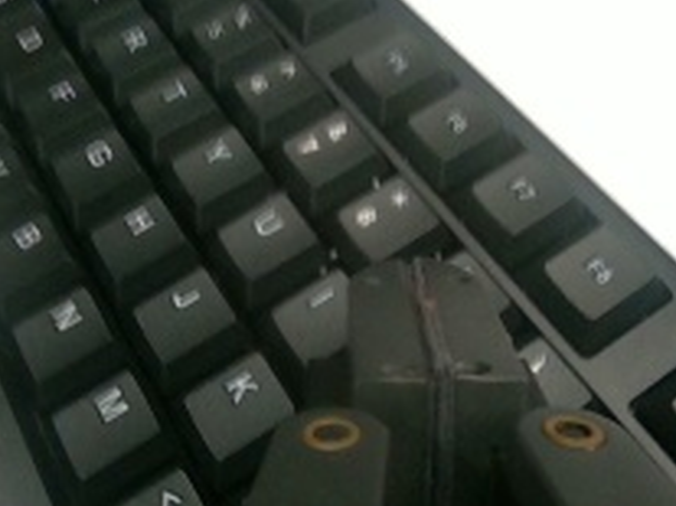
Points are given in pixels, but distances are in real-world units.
(1) How far is the spot at pixel (60, 350) from the spot at pixel (328, 17)?
Solution: Approx. 86 mm
(2) camera to the spot at pixel (4, 253) distance pls
Solution: Approx. 129 mm
(3) Seen from the camera, which is farther off, the spot at pixel (599, 363) or the spot at pixel (328, 17)?
Solution: The spot at pixel (328, 17)
(4) Using depth, how far is the spot at pixel (547, 210) from the spot at pixel (4, 253)?
Solution: Approx. 96 mm
(5) By how much does the camera's distance to the spot at pixel (547, 210) exceed its distance to the spot at pixel (520, 468)?
Solution: Approx. 55 mm
(6) What is the depth value of the spot at pixel (60, 350)?
Solution: Approx. 118 mm
